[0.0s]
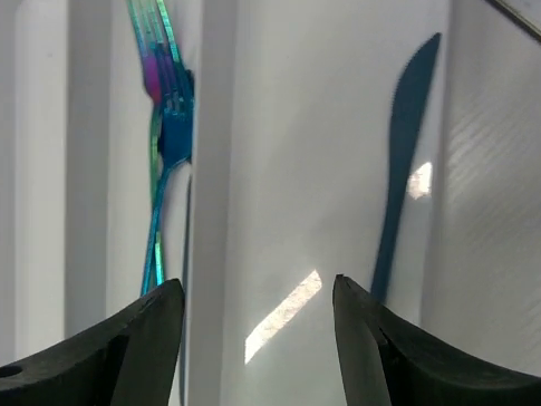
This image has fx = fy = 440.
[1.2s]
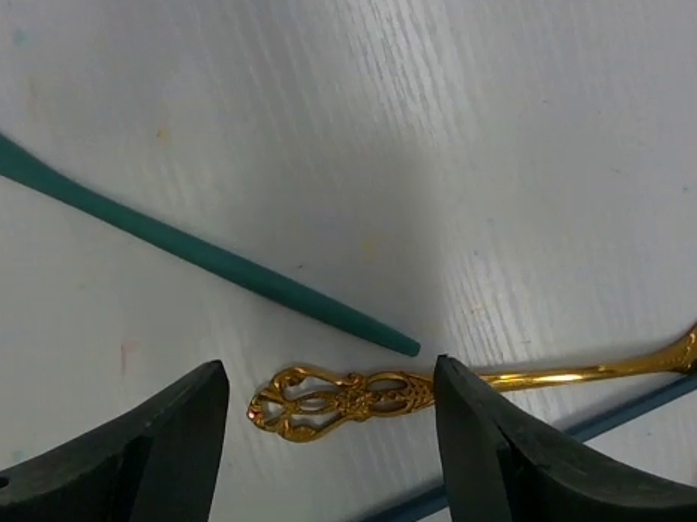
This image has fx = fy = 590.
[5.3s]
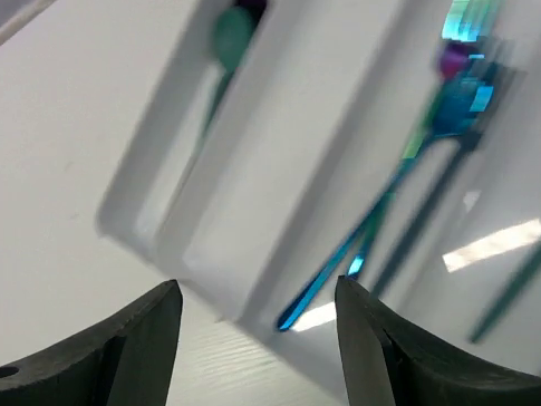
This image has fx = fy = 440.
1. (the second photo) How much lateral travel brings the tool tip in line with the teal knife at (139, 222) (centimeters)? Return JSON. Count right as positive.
{"right_cm": -6}
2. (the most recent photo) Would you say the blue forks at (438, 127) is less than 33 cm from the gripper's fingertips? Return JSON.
{"result": true}
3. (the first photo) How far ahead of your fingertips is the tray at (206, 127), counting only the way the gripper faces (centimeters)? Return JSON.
{"result_cm": 9}
